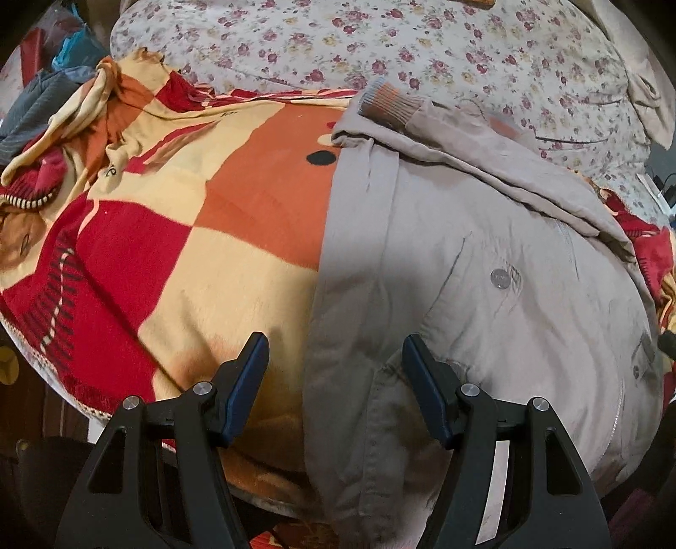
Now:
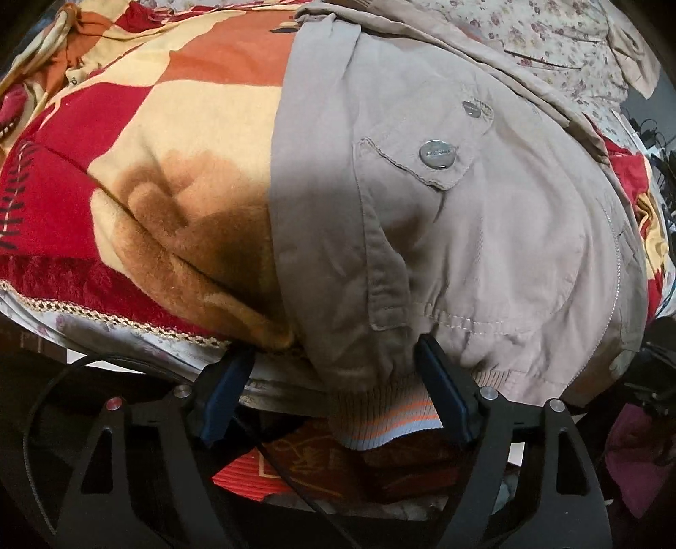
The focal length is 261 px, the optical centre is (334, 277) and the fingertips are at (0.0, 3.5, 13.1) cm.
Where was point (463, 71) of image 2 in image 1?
[498, 220]
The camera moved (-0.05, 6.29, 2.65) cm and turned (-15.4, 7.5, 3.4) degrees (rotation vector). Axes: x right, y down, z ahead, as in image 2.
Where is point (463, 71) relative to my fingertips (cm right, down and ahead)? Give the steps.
Match in image 1: (498, 220)
Lens distortion: too large to triangulate
Depth ~ 14.1 cm
Right of the camera ~ 10.3 cm
Down from the camera ~ -16.6 cm
From the fingertips = (right, down, depth) - fingertips = (10.3, -16.6, 14.1) - (0.0, 3.5, 13.1) = (10.3, -20.1, 1.0) cm
Between the fingers? no
